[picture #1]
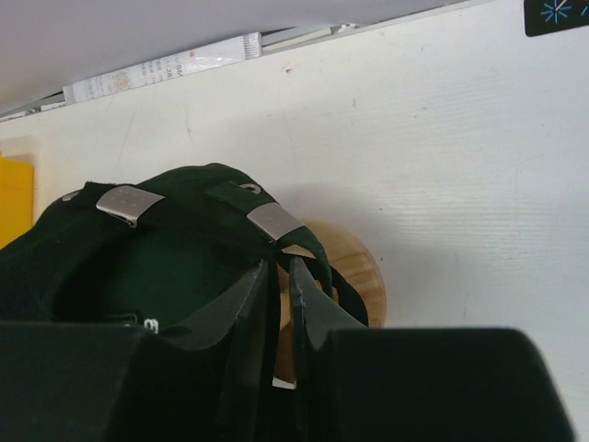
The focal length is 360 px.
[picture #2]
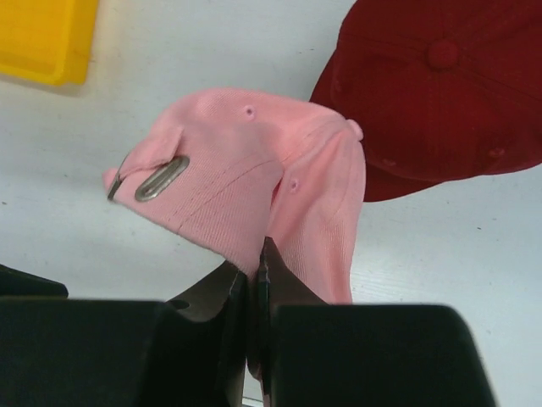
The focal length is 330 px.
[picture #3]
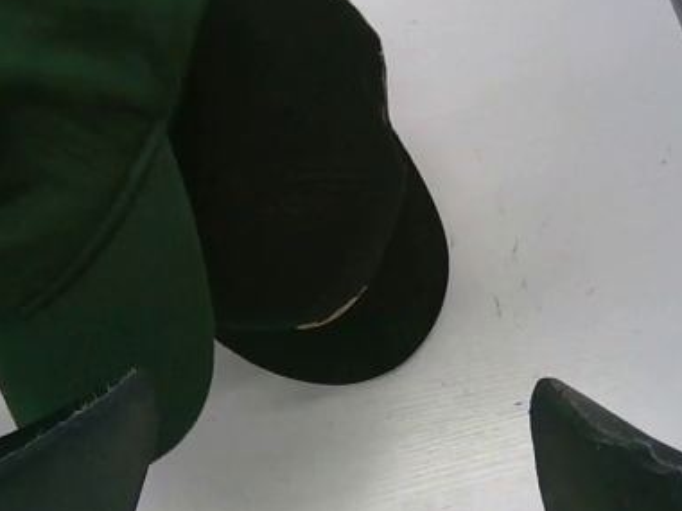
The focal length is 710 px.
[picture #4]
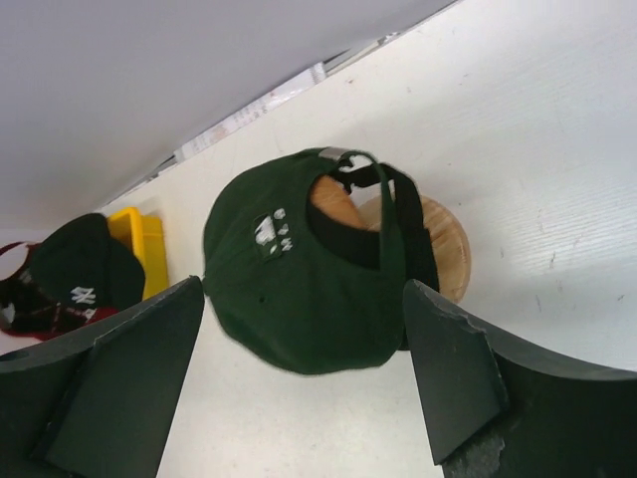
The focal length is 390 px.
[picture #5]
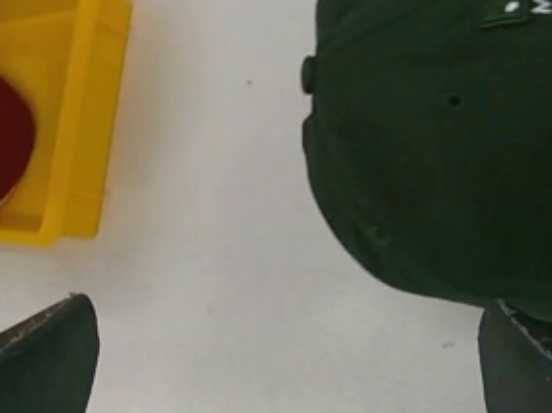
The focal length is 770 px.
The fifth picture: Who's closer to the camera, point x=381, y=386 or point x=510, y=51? Of point x=381, y=386 and point x=510, y=51, nearest the camera position is point x=510, y=51.
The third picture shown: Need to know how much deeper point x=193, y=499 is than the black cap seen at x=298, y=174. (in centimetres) Subtracting the depth of the black cap seen at x=298, y=174 from that of point x=193, y=499 gives 16.7 cm.
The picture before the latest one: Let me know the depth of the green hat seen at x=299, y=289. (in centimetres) The green hat seen at x=299, y=289 appears at a camera distance of 23.9 cm.
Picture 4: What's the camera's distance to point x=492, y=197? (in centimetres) From the look of it, point x=492, y=197 is 39.7 cm from the camera.
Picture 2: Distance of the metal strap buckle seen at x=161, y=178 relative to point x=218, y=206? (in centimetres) Between point x=218, y=206 and the metal strap buckle seen at x=161, y=178, the distance is 2.3 cm.
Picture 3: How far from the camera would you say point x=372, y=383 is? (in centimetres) The photo places point x=372, y=383 at a depth of 48.0 cm.
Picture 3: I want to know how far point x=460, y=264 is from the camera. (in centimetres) Measured from the camera, point x=460, y=264 is 49.9 cm away.
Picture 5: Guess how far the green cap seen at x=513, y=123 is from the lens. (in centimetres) From where the picture was taken, the green cap seen at x=513, y=123 is about 23.5 cm away.
